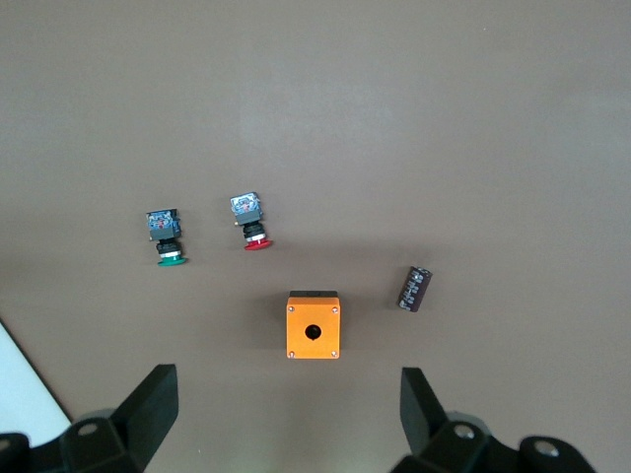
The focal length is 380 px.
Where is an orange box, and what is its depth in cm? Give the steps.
Position in the image: (314, 310)
Endpoints: (313, 291), (313, 358)
Span in the image = 358 - 291 = 67 px
True span ≈ 9.3 cm
Distance from the camera = focal length * true span / span in the image = 380 * 9.3 / 67 = 52.7 cm
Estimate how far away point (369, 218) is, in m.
0.553
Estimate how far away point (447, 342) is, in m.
0.585
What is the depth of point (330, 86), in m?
0.522
